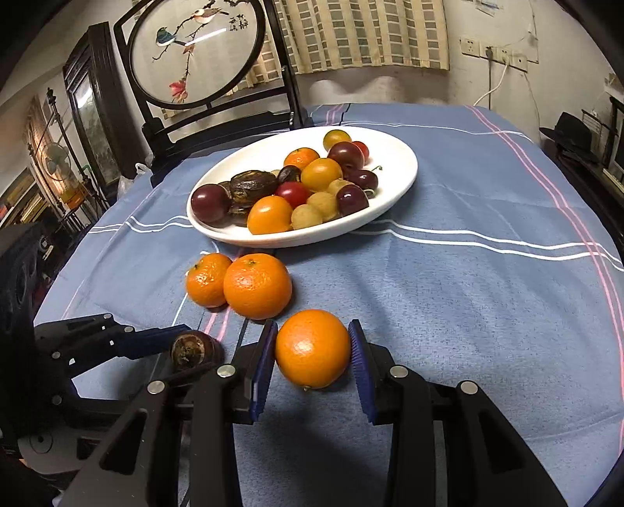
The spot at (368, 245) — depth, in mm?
Roughly 185 millimetres

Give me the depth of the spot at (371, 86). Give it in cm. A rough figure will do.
Roughly 79 centimetres

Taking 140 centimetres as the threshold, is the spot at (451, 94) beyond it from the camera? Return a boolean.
False

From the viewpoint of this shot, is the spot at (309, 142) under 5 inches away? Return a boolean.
False

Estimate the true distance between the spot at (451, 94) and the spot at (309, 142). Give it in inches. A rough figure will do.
Roughly 35 inches

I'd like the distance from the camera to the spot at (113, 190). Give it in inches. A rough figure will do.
Roughly 51 inches

